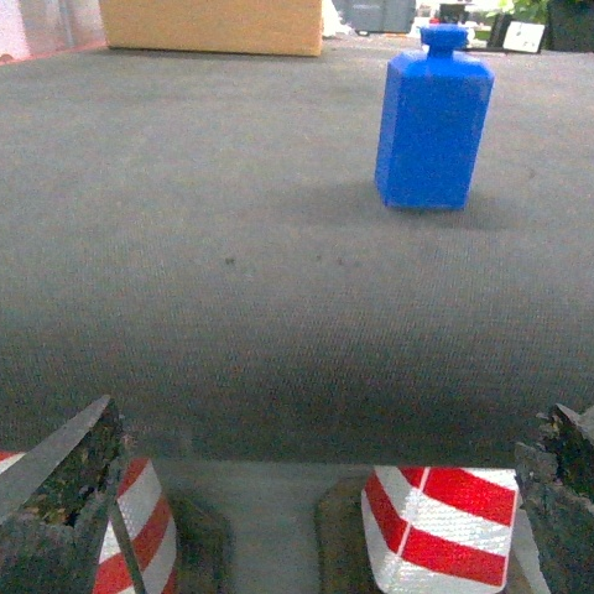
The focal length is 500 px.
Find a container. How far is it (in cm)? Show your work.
Position in the image: (437, 93)
Edge pixels: (382, 111), (483, 123)
Span in pixels = √((483 - 382)² + (123 - 111)²) = 102 px
Actual span ≈ 5.3 cm
Distance = focal length × actual span / span in pixels = 500 × 5.3 / 102 = 26.0 cm
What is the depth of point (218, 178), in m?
0.32
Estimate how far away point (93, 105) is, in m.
0.52
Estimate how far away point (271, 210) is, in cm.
27.2
